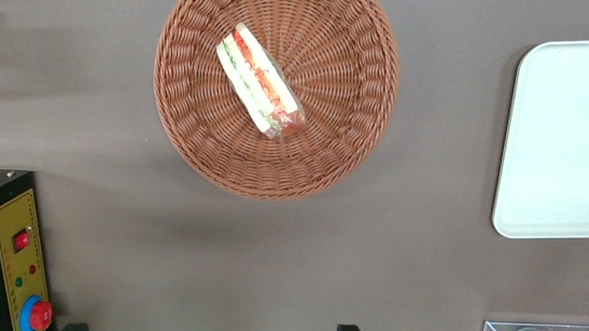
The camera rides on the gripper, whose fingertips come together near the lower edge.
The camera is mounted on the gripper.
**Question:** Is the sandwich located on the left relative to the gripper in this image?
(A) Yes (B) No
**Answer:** B

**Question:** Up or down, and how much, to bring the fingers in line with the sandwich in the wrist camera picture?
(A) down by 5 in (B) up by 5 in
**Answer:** B

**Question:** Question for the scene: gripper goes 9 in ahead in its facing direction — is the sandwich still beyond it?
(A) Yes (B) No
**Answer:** A

